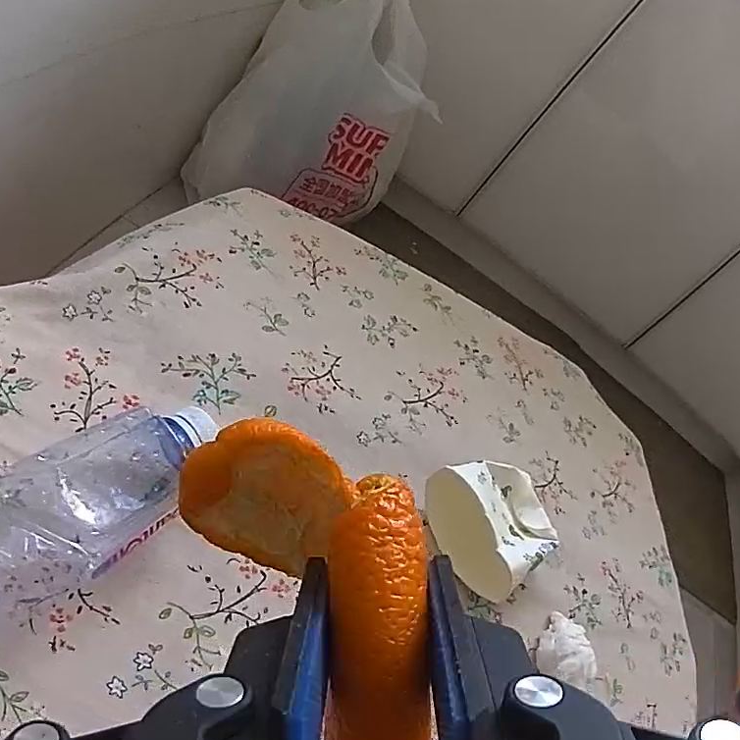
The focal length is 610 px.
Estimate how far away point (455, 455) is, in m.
0.428
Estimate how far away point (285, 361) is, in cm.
39.2
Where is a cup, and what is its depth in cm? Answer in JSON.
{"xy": [491, 526], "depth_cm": 34.5}
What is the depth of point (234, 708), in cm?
7.3
